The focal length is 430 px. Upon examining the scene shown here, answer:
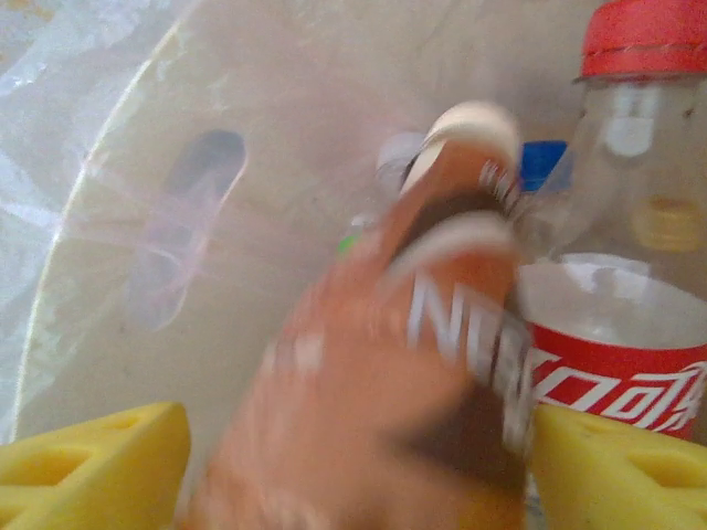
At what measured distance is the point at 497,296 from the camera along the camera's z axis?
0.082m

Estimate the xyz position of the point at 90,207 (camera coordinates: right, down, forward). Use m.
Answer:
(-0.091, -0.018, 0.145)

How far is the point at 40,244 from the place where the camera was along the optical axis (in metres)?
0.141

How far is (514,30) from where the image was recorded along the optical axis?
0.459ft

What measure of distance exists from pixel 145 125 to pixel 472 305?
0.122 m

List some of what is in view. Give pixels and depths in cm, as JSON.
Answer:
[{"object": "blurred orange-brown bottle", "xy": [387, 364], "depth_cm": 6.9}, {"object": "red-capped cola bottle", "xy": [630, 221], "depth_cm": 11.1}]

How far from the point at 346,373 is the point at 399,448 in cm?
1.4

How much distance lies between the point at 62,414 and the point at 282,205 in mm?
114

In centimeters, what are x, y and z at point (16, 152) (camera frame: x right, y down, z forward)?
(-10.6, -3.4, 13.2)

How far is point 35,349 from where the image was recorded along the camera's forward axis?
5.63 inches

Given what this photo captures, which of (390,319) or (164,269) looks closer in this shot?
(390,319)

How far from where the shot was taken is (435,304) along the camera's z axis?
7.5cm

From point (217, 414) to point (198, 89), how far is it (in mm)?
140

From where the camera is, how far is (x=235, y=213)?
182 mm

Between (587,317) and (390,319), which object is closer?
(390,319)

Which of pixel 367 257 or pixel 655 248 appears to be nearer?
pixel 367 257

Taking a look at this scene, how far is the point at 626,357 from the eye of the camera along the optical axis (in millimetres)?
108

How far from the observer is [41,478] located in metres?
0.071
